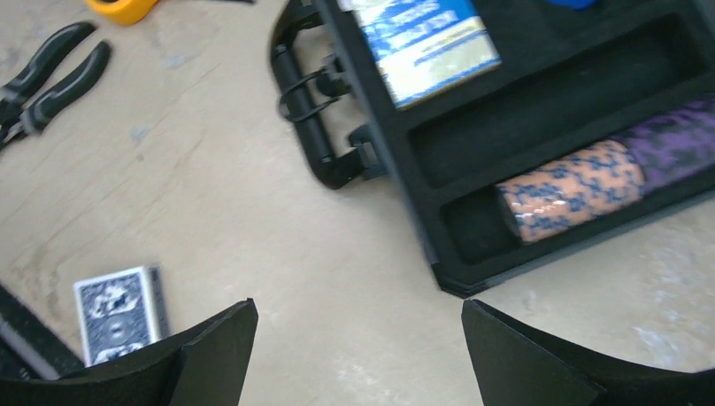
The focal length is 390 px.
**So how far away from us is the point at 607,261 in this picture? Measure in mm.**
263 mm

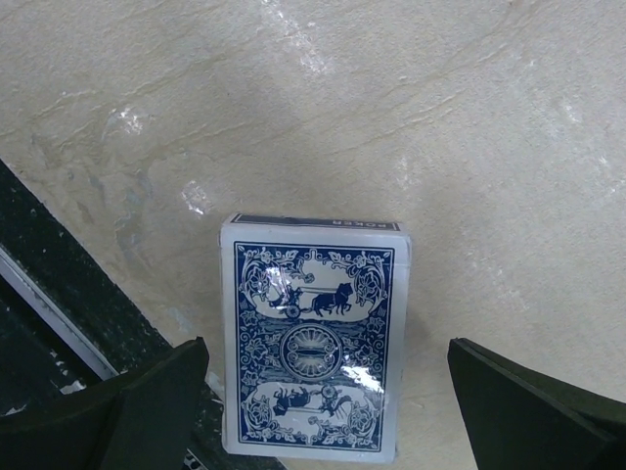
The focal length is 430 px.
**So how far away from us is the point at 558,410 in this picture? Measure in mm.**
75 mm

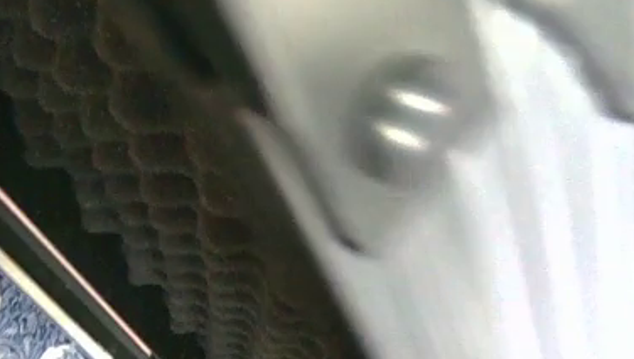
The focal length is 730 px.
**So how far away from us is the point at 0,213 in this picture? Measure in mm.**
237 mm

